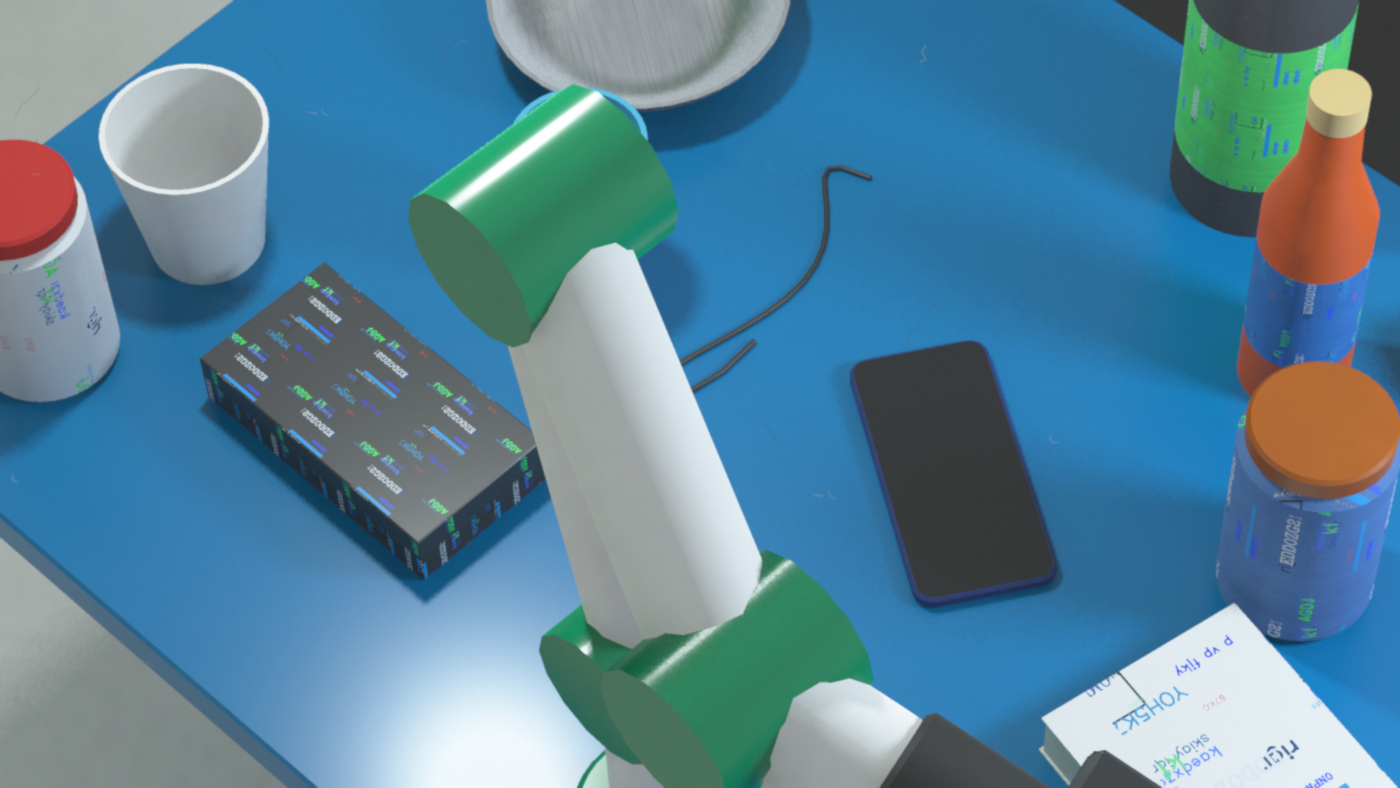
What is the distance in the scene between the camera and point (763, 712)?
1459 millimetres

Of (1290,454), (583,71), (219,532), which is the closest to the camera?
(1290,454)

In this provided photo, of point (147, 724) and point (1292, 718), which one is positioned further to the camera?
point (147, 724)

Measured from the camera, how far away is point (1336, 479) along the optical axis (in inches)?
70.75

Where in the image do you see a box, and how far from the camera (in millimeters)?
(374, 419), 1966 millimeters

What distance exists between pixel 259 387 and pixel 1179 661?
50.7cm

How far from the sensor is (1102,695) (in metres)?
1.861

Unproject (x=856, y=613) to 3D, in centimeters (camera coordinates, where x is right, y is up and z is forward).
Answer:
(8.1, -11.4, 193.0)

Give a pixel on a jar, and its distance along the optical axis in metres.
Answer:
(1309,500), 1.810 metres

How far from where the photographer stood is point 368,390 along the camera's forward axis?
77.85 inches

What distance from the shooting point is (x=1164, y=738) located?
1845 millimetres

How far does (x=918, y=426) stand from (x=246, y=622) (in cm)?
37.0

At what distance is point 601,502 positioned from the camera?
4.864ft

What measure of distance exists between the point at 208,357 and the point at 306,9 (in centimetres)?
28.3

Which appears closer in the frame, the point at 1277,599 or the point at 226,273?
the point at 1277,599

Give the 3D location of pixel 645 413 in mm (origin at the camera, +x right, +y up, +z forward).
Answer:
(-22, -8, 1476)

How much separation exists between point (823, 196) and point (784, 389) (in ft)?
0.437

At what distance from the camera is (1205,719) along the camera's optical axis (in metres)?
1.851

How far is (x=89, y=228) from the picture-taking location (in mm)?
1955
